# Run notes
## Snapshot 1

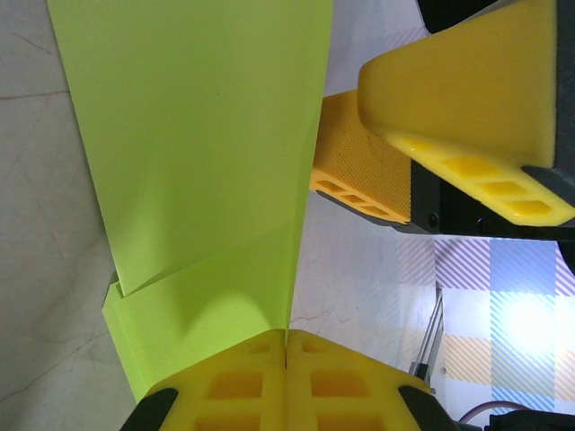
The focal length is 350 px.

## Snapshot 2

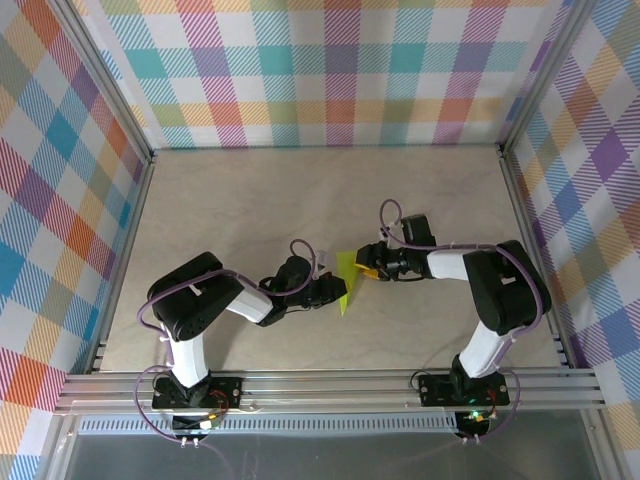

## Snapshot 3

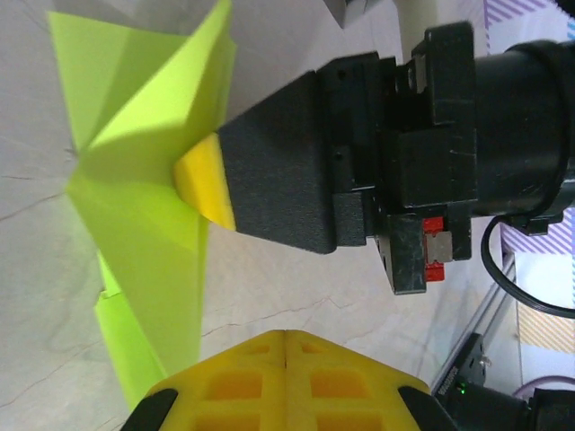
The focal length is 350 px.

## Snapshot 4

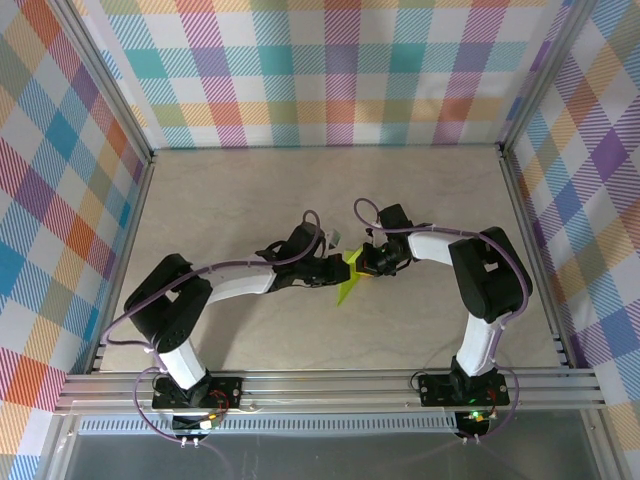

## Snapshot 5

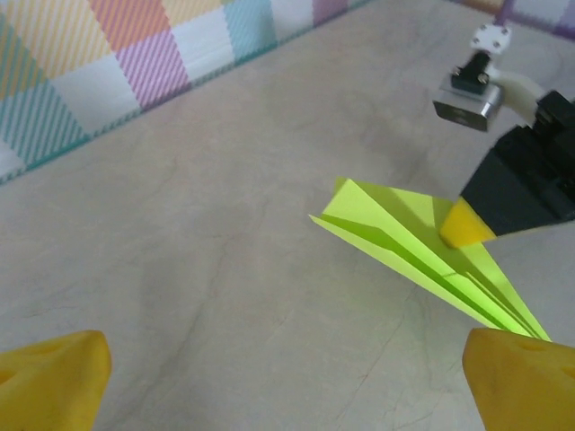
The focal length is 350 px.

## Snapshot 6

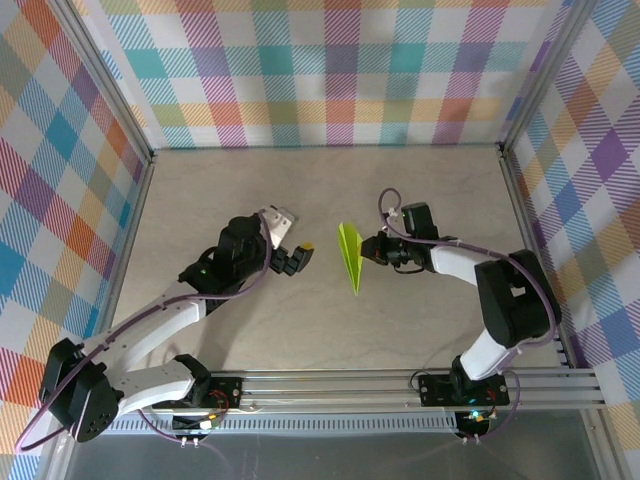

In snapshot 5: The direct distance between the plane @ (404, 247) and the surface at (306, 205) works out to 149 mm.
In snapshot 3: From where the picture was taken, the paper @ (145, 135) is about 136 mm away.
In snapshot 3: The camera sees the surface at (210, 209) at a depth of 129 mm.
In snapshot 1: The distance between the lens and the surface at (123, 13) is 81 mm.
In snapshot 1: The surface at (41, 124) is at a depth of 70 mm.
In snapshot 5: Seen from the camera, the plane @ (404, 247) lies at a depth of 251 mm.
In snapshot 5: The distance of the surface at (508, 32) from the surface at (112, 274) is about 387 mm.
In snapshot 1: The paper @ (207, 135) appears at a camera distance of 104 mm.
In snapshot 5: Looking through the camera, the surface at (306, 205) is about 382 mm away.
